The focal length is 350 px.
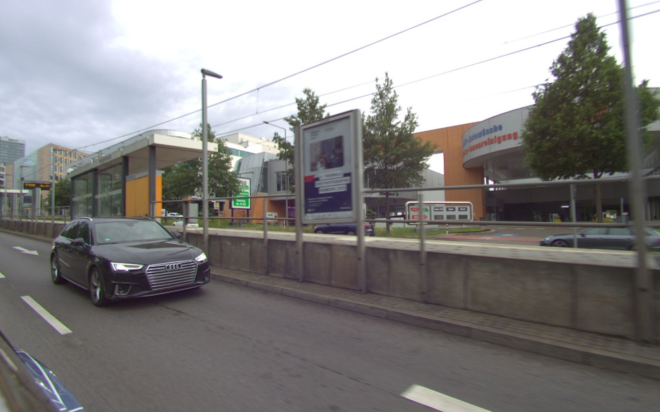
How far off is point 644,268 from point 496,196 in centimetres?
7558

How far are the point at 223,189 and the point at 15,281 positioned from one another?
1573 inches

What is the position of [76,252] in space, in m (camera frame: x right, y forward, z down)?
(-4.77, 6.48, 0.84)

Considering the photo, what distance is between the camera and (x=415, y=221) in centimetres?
516

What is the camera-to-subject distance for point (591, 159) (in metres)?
21.1

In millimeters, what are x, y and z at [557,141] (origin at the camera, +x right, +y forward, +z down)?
(13814, 21483, -3846)

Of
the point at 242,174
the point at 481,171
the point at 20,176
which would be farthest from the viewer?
the point at 481,171

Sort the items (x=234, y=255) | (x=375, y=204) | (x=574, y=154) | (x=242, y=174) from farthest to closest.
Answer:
(x=375, y=204) → (x=242, y=174) → (x=574, y=154) → (x=234, y=255)

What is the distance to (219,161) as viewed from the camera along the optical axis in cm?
4940

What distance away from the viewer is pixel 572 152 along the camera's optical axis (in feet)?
67.0

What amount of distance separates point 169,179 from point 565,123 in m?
42.6

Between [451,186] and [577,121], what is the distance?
2010 cm

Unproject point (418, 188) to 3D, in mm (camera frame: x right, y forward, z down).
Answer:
(1275, 5082, -249)

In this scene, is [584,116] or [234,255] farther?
[584,116]

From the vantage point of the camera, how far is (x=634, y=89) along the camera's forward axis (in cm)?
355

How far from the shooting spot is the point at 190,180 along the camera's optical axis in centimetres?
4527

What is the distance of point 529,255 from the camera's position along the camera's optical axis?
4459 millimetres

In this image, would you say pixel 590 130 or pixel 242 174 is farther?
pixel 242 174

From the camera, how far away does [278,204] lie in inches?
2454

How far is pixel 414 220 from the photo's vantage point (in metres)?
5.13

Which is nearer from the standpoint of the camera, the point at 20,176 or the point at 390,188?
the point at 390,188

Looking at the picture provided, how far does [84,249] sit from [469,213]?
3641 centimetres

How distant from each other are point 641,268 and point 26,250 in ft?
64.3
